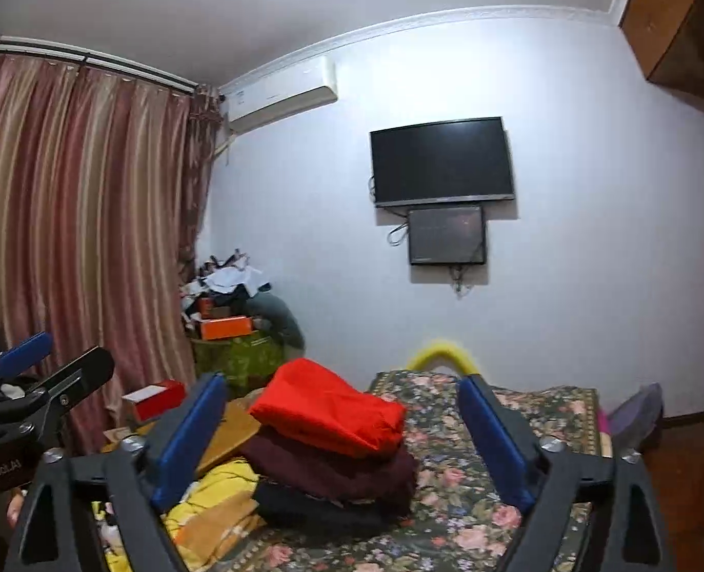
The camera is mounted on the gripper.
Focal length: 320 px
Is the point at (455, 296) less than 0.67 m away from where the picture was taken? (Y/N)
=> N
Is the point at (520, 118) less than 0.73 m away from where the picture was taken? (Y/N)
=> N
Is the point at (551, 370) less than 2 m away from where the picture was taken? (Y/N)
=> Y
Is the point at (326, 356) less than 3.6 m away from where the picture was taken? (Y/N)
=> Y
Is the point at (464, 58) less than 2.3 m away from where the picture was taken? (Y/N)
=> Y
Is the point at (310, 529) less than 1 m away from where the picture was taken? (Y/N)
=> Y
